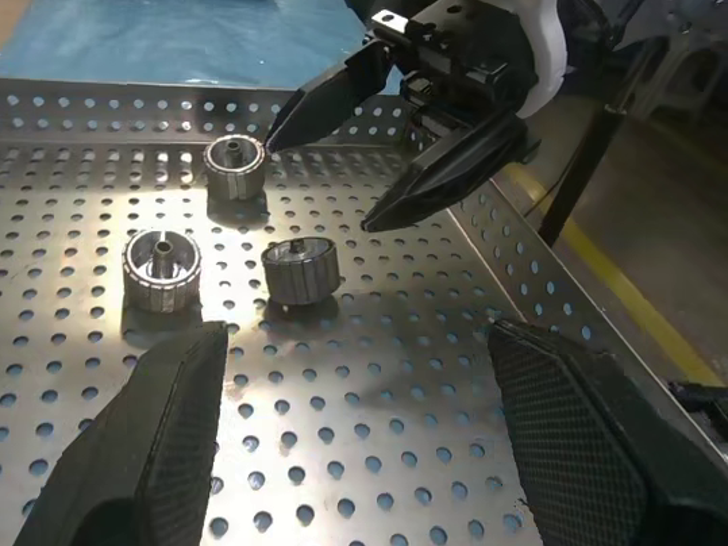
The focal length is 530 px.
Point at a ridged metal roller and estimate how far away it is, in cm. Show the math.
Pixel: (301, 268)
Opposite edges: (266, 277), (338, 265)
Apparent span = √((338 − 266)² + (277 − 265)²) = 73 px
Physical span ≈ 3.4 cm
Distance = focal length × physical span ÷ apparent span = 530 × 3.4 ÷ 73 = 24.7 cm
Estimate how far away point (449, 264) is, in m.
0.298
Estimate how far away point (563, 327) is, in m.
0.252
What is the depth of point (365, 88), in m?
0.261
